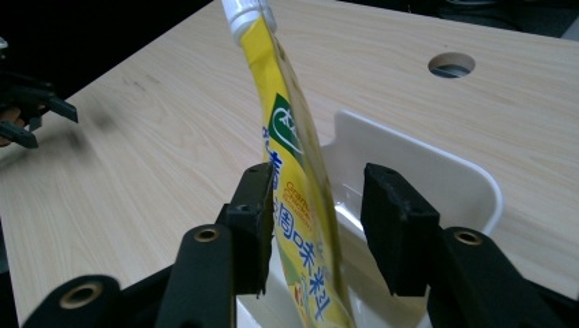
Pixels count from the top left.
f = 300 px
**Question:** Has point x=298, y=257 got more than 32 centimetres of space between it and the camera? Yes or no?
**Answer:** No.

